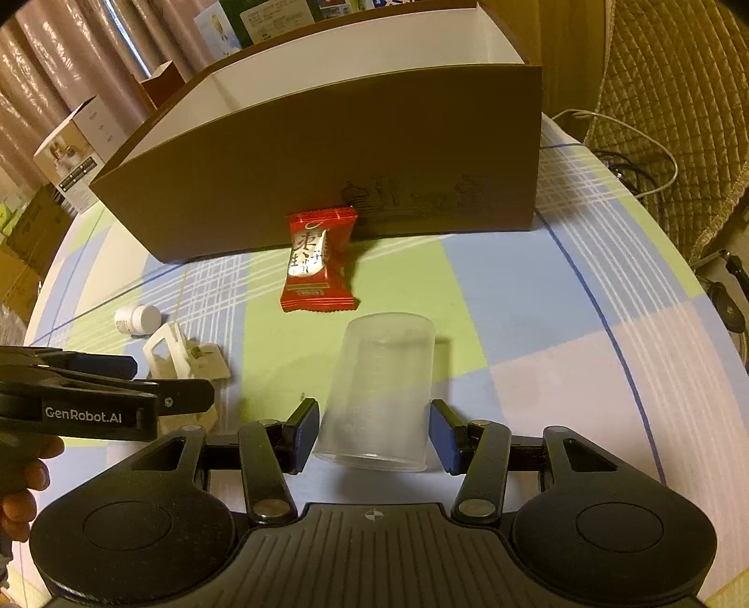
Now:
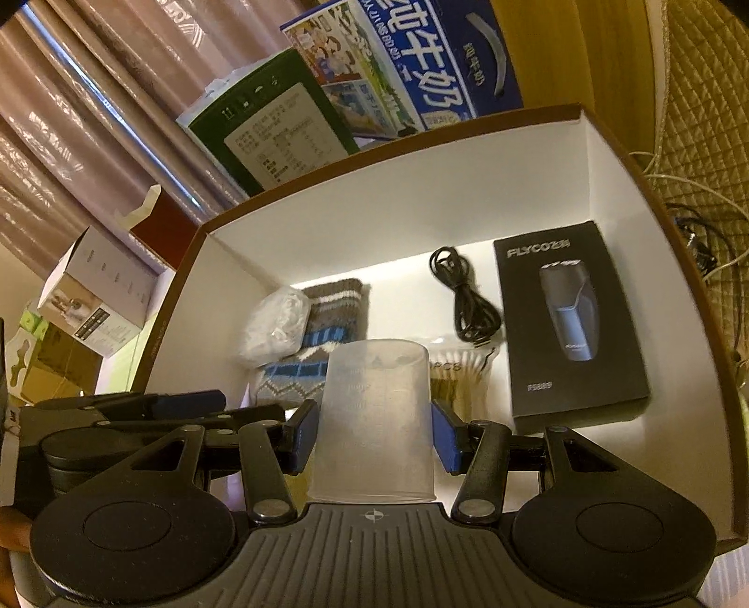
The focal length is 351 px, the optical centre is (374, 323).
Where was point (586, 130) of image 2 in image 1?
[481, 14]
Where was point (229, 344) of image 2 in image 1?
hidden
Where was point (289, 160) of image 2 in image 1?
[281, 35]
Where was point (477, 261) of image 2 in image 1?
hidden
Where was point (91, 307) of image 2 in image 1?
[82, 155]
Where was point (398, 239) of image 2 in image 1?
hidden
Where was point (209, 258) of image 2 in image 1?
[206, 88]
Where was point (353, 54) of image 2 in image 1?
out of view
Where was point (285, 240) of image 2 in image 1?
[266, 81]
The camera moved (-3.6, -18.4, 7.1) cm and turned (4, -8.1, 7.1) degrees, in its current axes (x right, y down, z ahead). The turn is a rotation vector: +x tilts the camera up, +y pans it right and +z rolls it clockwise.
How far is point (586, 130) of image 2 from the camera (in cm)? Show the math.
In image 1: (481, 14)
Lens distortion: too large to triangulate
Depth by eye ≈ 17.3 cm
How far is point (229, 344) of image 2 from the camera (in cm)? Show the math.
In image 1: hidden, so can't triangulate
Depth by eye ≈ 31.4 cm
